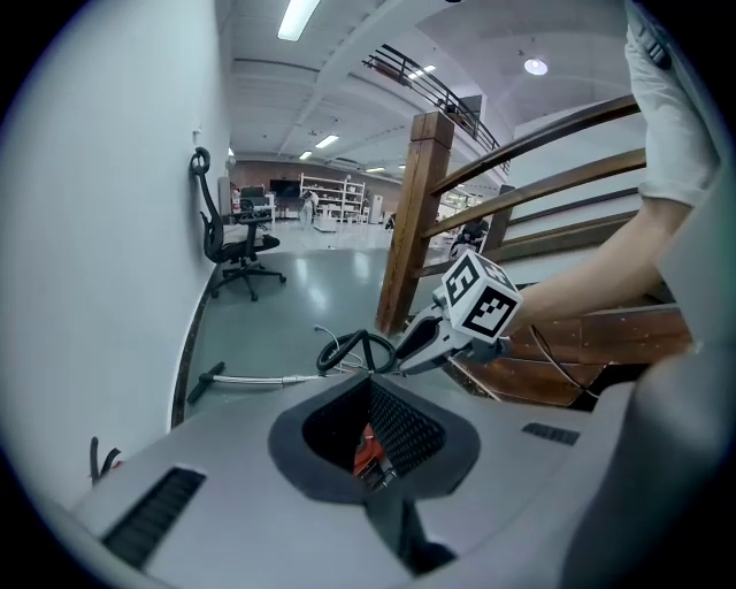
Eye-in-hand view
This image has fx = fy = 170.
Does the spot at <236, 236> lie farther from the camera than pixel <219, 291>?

Nope.

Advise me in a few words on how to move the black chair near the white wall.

Roll it gently on its wheels

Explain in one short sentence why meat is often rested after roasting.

Resting helps the meat keep its juices when it's cut.

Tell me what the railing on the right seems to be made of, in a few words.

Brown wood

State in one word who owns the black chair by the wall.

Unknown

